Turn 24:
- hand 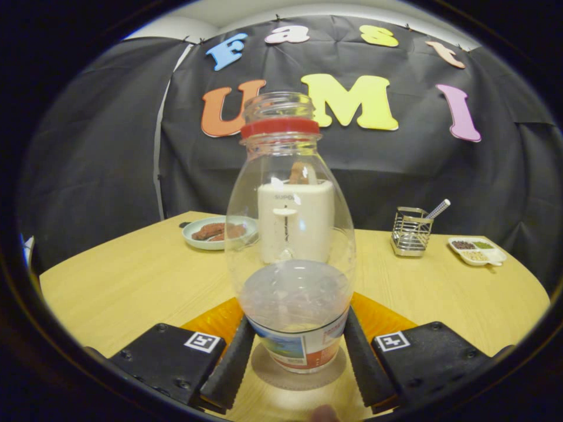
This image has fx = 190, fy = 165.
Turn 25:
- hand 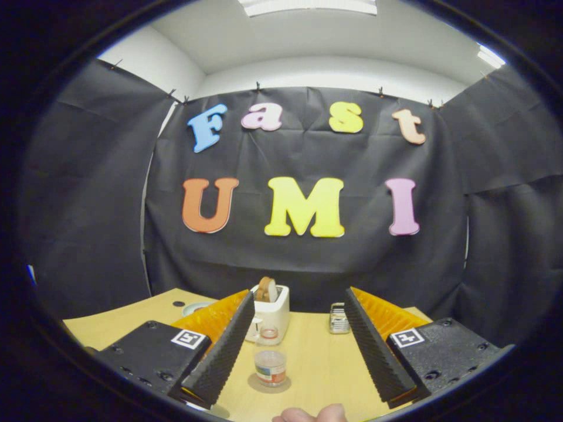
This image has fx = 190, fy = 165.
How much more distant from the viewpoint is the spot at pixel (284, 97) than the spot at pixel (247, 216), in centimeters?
15

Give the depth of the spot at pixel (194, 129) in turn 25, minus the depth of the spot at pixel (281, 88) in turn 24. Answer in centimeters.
48

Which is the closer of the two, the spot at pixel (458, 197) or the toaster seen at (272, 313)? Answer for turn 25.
toaster seen at (272, 313)

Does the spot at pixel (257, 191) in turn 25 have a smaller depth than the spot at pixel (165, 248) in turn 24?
no

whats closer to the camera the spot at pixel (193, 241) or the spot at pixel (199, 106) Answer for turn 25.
spot at pixel (193, 241)

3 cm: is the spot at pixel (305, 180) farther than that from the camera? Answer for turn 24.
yes

